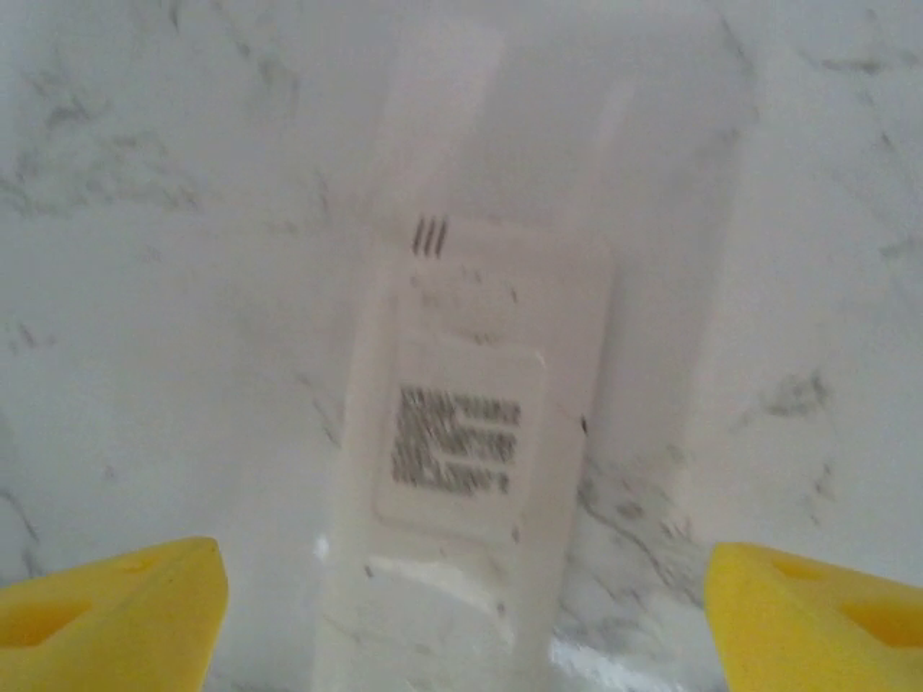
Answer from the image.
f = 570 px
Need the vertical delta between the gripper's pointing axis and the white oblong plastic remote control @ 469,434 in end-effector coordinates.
Move 0.006 m up.
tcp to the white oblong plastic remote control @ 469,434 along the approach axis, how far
0.031 m in the pointing direction.
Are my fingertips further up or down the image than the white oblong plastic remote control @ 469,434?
The fingertips are further down in the image.
